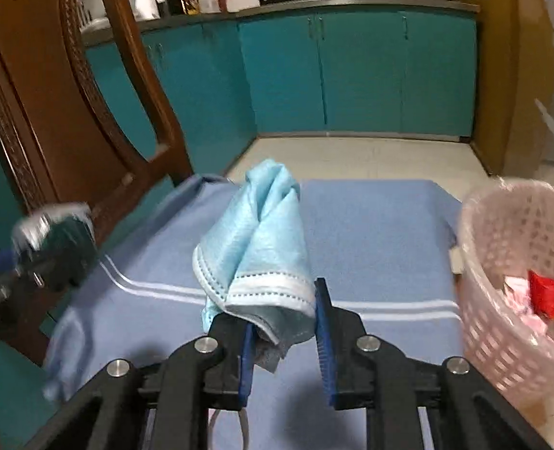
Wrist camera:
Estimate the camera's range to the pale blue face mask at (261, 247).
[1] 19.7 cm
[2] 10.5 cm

2

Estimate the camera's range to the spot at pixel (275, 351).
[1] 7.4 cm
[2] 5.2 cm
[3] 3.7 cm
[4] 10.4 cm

4

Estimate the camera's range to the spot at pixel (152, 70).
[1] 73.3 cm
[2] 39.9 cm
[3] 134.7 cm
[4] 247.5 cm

2

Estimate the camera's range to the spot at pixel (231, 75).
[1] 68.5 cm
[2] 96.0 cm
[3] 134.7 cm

3

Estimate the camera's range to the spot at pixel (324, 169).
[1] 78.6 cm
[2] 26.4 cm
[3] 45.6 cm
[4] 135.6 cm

4

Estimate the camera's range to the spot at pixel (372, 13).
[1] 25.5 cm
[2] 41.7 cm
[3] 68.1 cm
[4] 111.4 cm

4

